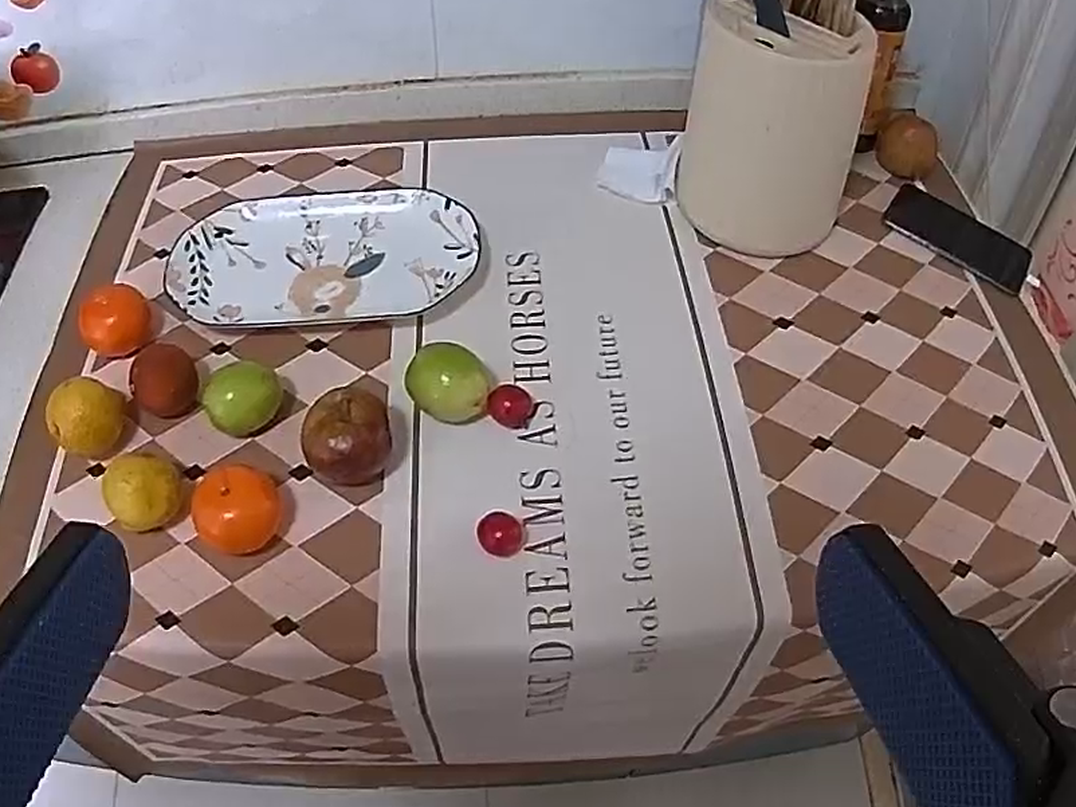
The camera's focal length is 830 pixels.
If this photo were flipped left to right, would the brownish apple appear to the left or right of the phone?

right

Measured horizontally, which is nearer the left border of the photo: the brownish apple or the phone?

the brownish apple

